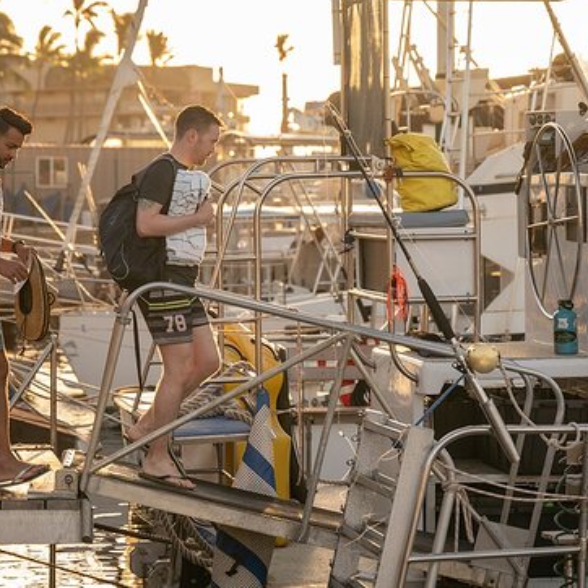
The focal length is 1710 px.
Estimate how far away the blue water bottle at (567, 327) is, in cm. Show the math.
Opposite edges: (563, 299), (566, 355)
Actual size ≈ 29.3 cm
Apparent size = √((566 - 563)² + (355 - 299)²) = 56 px
Distance = focal length × actual size / apparent size = 1710 × 29.3 / 56 = 894.7 cm
